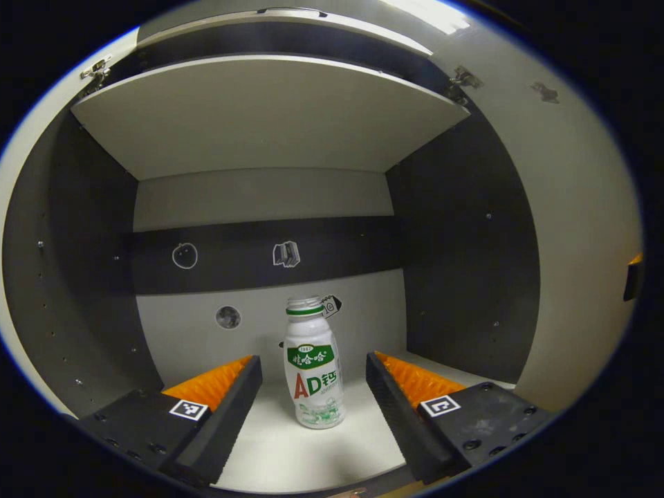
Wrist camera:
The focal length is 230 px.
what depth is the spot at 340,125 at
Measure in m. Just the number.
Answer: 0.264
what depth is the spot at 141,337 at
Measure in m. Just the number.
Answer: 0.232
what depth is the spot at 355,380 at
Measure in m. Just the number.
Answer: 0.333
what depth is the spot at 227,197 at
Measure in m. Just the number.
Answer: 0.333
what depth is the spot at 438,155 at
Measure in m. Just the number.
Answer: 0.301
